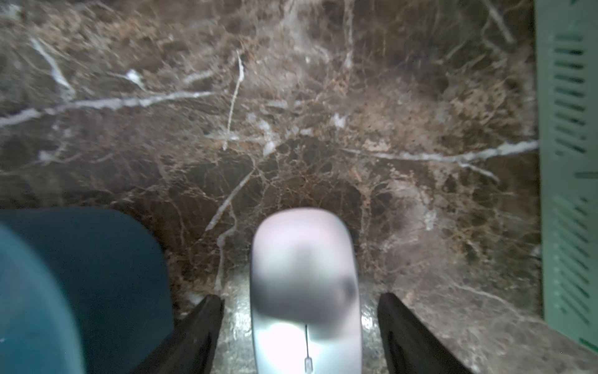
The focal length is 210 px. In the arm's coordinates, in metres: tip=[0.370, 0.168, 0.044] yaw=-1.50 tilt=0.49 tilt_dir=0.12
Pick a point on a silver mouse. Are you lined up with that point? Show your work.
Silver mouse: at (305, 291)
Spot straight below the gripper: (298, 297)
Offset right in the image ≈ 0.004 m
Offset up in the image ≈ 0.002 m
Image right, in the arm's axes = (cos(yaw), sin(yaw)) = (cos(-1.50), sin(-1.50)) = (0.071, -0.997)
Image up, in the arm's axes = (-sin(yaw), cos(yaw)) = (0.997, 0.071)
Move = offset right × image right + offset up × image up = 0.004 × (0.071, -0.997) + 0.002 × (0.997, 0.071) = (0.002, -0.004) m
Goal = tip + move = (0.370, 0.168) + (0.002, -0.004) = (0.372, 0.164) m
Distance to move = √(0.002² + (-0.004)²) = 0.004 m
Lined up (within 0.02 m)? 0.004 < 0.02, so yes
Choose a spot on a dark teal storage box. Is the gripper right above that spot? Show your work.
Dark teal storage box: at (81, 275)
Spot straight below the gripper: (298, 297)
Offset right in the image ≈ -0.074 m
Offset up in the image ≈ 0.021 m
Image right, in the arm's axes = (cos(yaw), sin(yaw)) = (cos(-1.50), sin(-1.50)) = (0.071, -0.997)
Image up, in the arm's axes = (-sin(yaw), cos(yaw)) = (0.997, 0.071)
Move = offset right × image right + offset up × image up = -0.074 × (0.071, -0.997) + 0.021 × (0.997, 0.071) = (0.016, 0.075) m
Goal = tip + move = (0.370, 0.168) + (0.016, 0.075) = (0.386, 0.243) m
Distance to move = √(0.016² + 0.075²) = 0.077 m
Lined up (within 0.02 m)? 0.077 ≥ 0.02, so no
